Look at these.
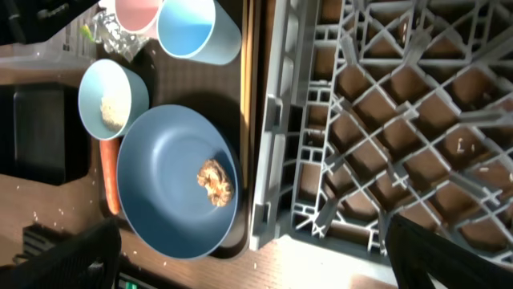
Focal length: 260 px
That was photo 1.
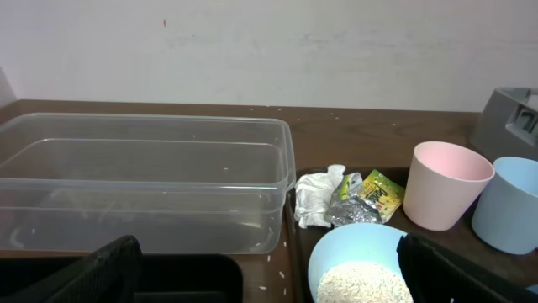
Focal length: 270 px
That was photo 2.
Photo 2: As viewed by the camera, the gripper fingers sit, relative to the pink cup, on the left.
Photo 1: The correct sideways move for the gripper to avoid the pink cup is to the right.
